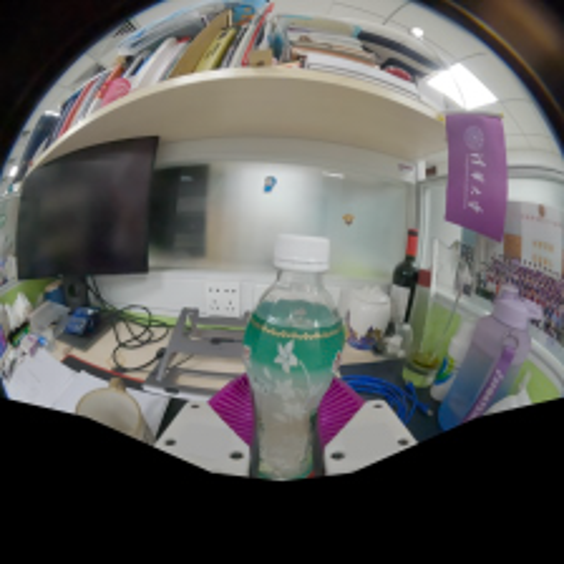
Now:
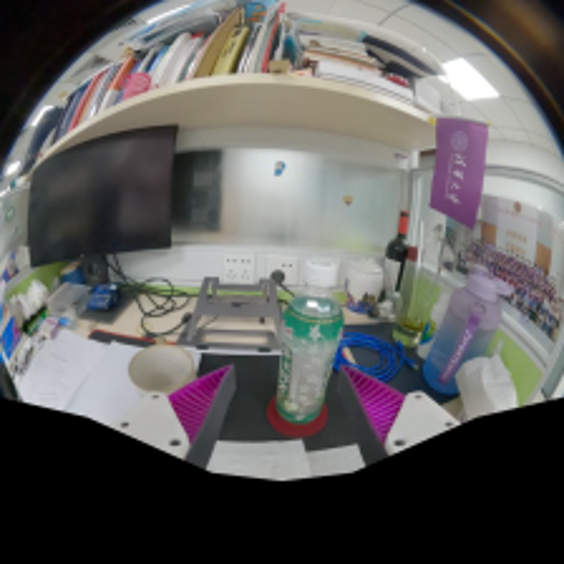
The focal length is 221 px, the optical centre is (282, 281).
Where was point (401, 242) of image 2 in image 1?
[410, 266]
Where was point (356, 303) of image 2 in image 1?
[359, 339]
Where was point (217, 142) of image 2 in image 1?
[202, 156]
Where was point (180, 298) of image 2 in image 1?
[158, 329]
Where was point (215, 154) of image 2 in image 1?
[199, 170]
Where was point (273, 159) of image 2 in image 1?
[262, 174]
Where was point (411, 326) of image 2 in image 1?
[424, 363]
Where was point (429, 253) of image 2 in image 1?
[443, 275]
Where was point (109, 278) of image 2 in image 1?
[89, 301]
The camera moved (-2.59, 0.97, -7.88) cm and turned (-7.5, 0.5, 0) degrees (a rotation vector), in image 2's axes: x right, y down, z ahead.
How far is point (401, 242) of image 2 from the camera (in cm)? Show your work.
Match in image 1: (410, 266)
Lens distortion: too large to triangulate
Depth ~ 51.5 cm
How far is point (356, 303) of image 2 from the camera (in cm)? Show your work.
Match in image 1: (359, 339)
Lens distortion: small
Corrected for the turn = (359, 339) rotated by (7.5, -0.5, 0) degrees = (355, 309)
Disparity in y = 309 - 303 = 6 px, too small to triangulate
Depth ~ 53.0 cm
